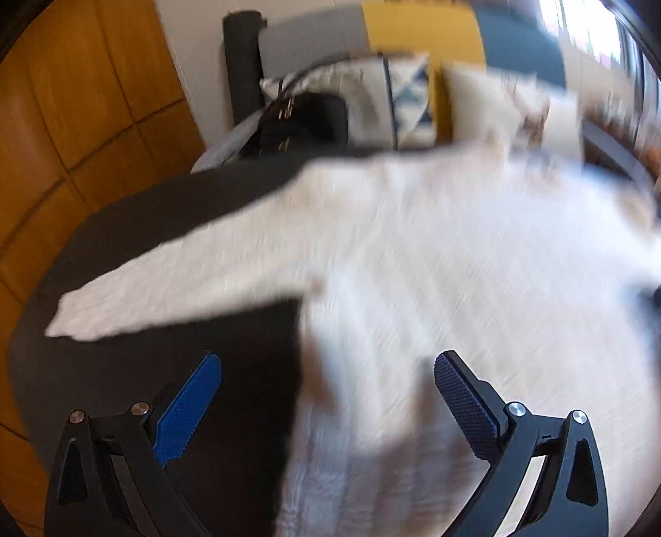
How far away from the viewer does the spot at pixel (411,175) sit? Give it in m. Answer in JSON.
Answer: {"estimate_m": 0.214}
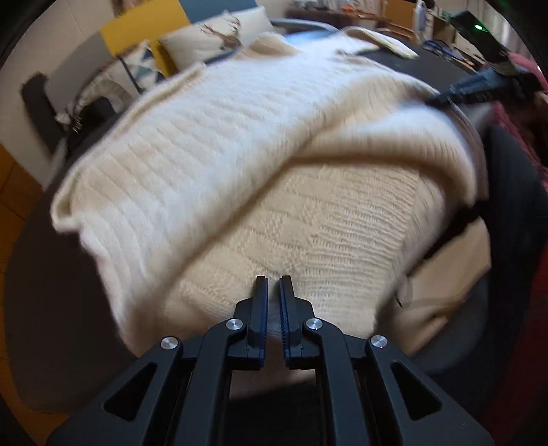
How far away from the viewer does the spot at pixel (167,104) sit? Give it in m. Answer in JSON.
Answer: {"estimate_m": 0.232}
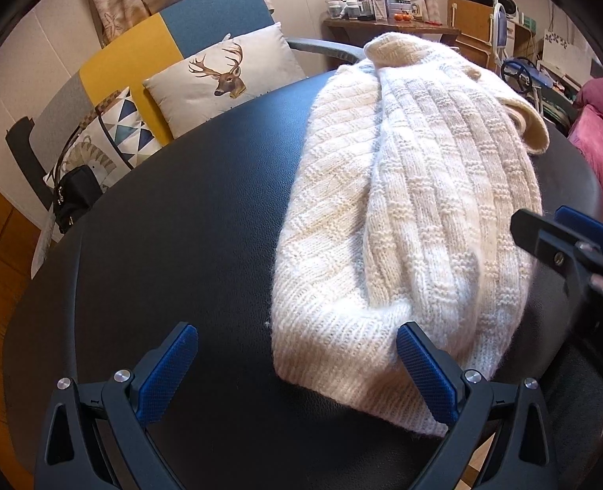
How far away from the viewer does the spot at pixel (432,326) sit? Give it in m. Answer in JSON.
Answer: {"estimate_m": 0.116}
